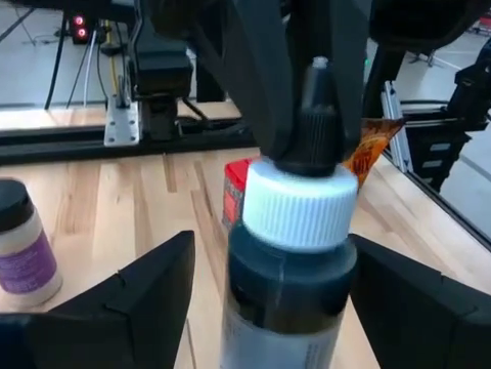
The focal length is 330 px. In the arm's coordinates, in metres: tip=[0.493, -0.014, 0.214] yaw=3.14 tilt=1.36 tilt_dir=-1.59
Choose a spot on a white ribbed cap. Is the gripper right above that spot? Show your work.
White ribbed cap: pixel (299, 211)
Spot straight below the gripper: (269, 245)
Offset right in the picture ≈ 0.003 m
Offset up in the picture ≈ -0.021 m, after correcting for the viewing angle (in raw pixels, the point is above the landing spot)
Picture right, in the arm's axes = (cos(yaw), sin(yaw)) = (cos(3.14), sin(3.14)) = (-1.000, 0.002)
Picture up, in the arm's axes = (-sin(yaw), cos(yaw)) = (-0.002, -1.000)
Move = offset right * picture right + offset up * picture up = 0.003 * (-1.000, 0.002) + (-0.021) * (-0.002, -1.000) = (-0.003, 0.021) m
New position = tip + move = (0.493, -0.014) + (-0.003, 0.021) = (0.490, 0.007) m
Distance to move = sqrt((-0.003)^2 + 0.021^2) = 0.021 m
Lined up (within 0.02 m)? 0.021 >= 0.02, so no
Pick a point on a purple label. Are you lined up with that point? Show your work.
Purple label: pixel (24, 268)
Spot straight below the gripper: (269, 245)
Offset right in the picture ≈ -0.180 m
Offset up in the picture ≈ 0.111 m, after correcting for the viewing angle (in raw pixels, the point is below the landing spot)
Picture right, in the arm's axes = (cos(yaw), sin(yaw)) = (cos(3.14), sin(3.14)) = (-1.000, 0.002)
Picture up, in the arm's axes = (-sin(yaw), cos(yaw)) = (-0.002, -1.000)
Move = offset right * picture right + offset up * picture up = -0.180 * (-1.000, 0.002) + 0.111 * (-0.002, -1.000) = (0.180, -0.111) m
New position = tip + move = (0.493, -0.014) + (0.180, -0.111) = (0.673, -0.125) m
Distance to move = sqrt(0.180^2 + (-0.111)^2) = 0.211 m
Lined up (within 0.02 m)? 0.211 >= 0.02, so no
